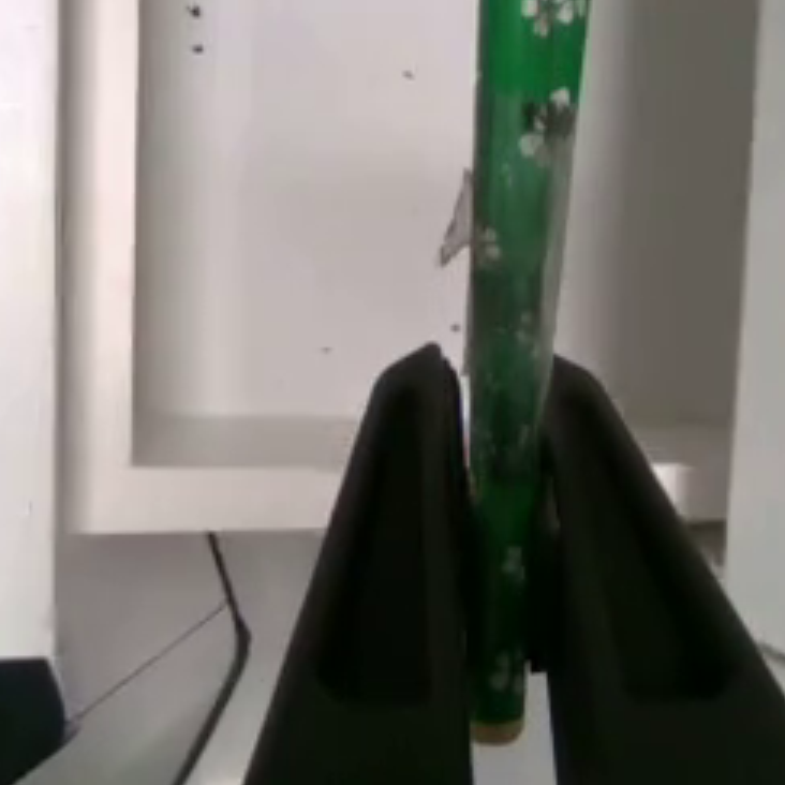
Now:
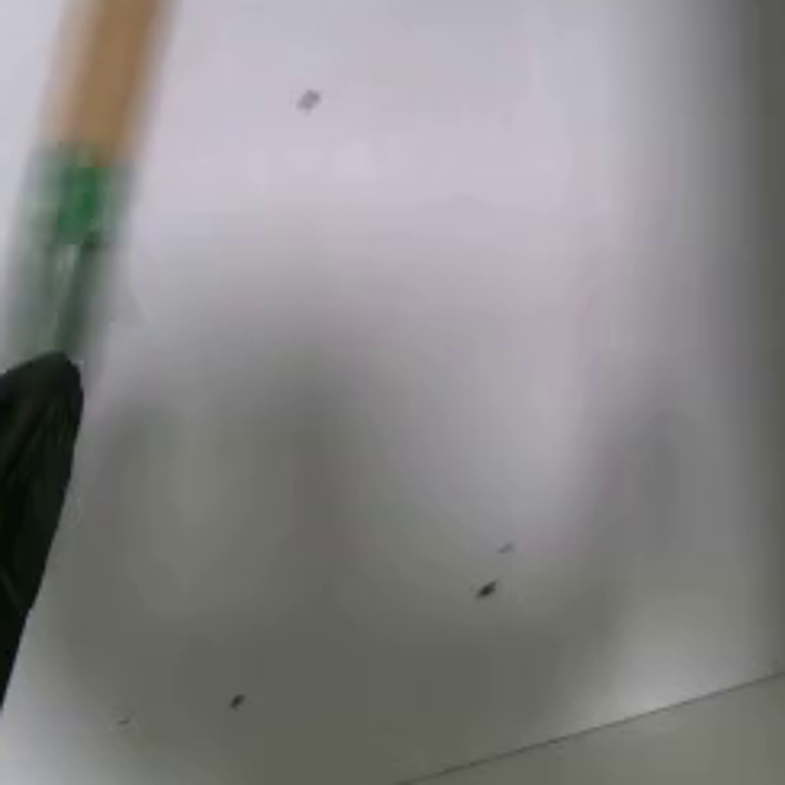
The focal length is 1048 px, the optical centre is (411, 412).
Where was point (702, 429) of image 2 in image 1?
[595, 268]
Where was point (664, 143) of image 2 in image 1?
[594, 118]
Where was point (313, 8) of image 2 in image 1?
[433, 25]
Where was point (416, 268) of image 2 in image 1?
[461, 155]
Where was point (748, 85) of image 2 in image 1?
[641, 97]
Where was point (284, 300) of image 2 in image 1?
[396, 158]
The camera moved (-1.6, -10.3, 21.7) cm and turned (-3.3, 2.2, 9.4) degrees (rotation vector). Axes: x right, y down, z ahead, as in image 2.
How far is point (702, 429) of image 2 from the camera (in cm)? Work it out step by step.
Match in image 1: (595, 268)
Lens distortion: small
Corrected for the turn = (595, 268) rotated by (3.3, -2.2, -9.4) degrees = (525, 182)
Parallax in y = 182 - 429 = -247 px
Pixels from centre = 182 - 412 = -230 px
Depth = (focal length * move down - pixels from centre * move ahead) / parallax = (1048 * (-10.3) - (-230) * 21.7) / (-247) = (-10794.4 - (-4991)) / (-247) = -5803.4 / (-247) = 23.5 cm
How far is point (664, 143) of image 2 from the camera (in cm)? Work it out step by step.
Match in image 1: (594, 118)
Lens distortion: small
Corrected for the turn = (594, 118) rotated by (3.3, -2.2, -9.4) degrees = (500, 30)
Parallax in x = 500 - 664 = -164 px
Pixels from centre = 500 - 411 = 89 px
Depth = (focal length * move right - pixels from centre * move ahead) / parallax = (1048 * (-1.6) - 89 * 21.7) / (-164) = (-1676.8 - 1931.3) / (-164) = -3608.1 / (-164) = 22.0 cm
